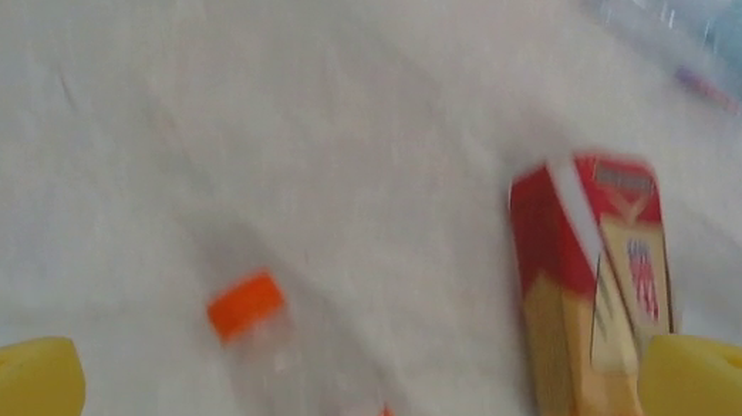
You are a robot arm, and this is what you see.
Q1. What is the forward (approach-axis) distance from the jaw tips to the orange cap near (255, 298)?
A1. 4.3 in

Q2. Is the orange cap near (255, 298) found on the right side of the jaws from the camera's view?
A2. no

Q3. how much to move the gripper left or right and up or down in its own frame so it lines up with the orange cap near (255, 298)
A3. left by 1.6 in, down by 3.1 in

